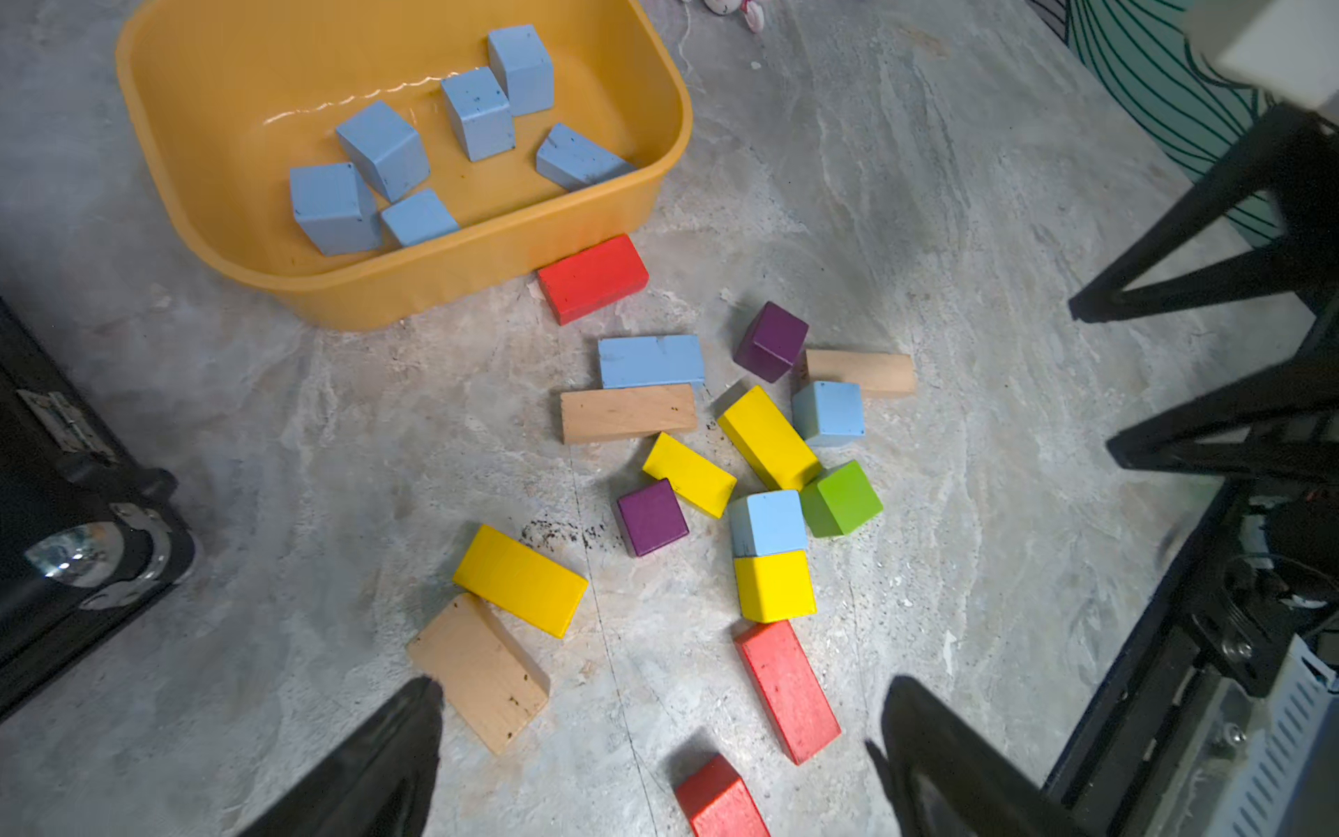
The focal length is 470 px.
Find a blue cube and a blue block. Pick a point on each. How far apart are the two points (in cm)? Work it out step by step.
Blue cube: pixel (476, 100), depth ~ 27.0 cm
Blue block: pixel (328, 190), depth ~ 23.9 cm
Gap across the image ~ 9.0 cm
Depth gap = 27.0 - 23.9 = 3.1 cm
Distance = sqrt(gap across the image**2 + depth gap**2) = sqrt(9.0**2 + 3.1**2) = 9.5 cm
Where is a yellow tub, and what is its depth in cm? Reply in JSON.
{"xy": [244, 77], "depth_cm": 25.0}
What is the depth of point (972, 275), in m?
0.356
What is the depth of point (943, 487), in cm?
30.6
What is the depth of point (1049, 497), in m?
0.321
